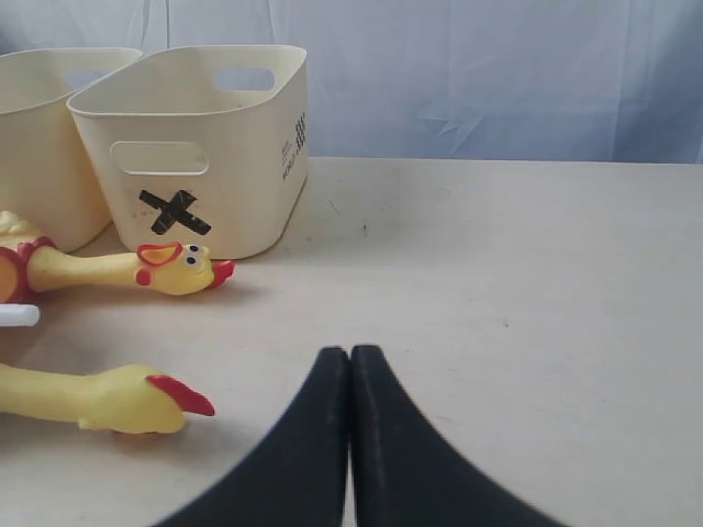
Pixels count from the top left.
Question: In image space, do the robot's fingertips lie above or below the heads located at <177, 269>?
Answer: Below.

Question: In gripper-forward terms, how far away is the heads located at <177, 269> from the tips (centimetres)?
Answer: 29.4 centimeters.

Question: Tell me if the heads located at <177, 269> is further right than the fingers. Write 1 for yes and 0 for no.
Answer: 0

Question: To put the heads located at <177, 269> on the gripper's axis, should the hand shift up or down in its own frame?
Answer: Down.

